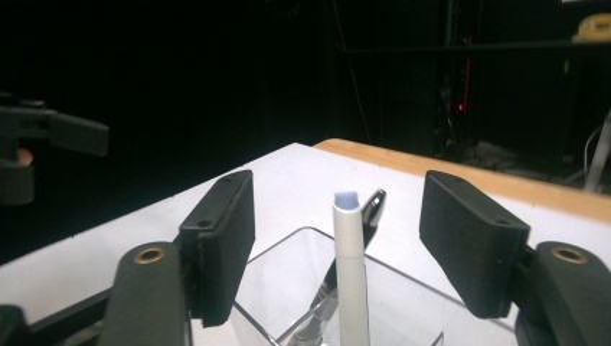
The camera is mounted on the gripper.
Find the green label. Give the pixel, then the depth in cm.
no green label in this image

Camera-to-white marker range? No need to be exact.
12 cm

